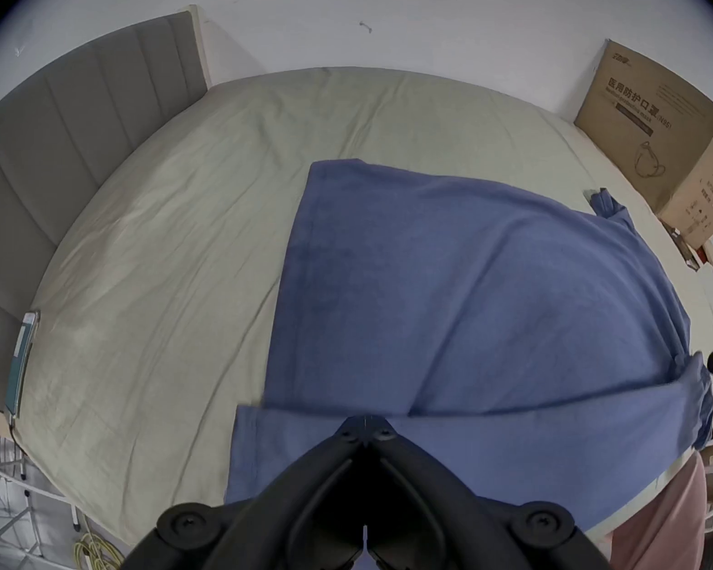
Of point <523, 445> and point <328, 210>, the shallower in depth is point <523, 445>.
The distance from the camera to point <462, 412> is 0.161 m.
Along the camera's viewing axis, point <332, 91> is 0.508 m out.
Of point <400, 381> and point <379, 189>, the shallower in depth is point <400, 381>.
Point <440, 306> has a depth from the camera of 0.203 m.
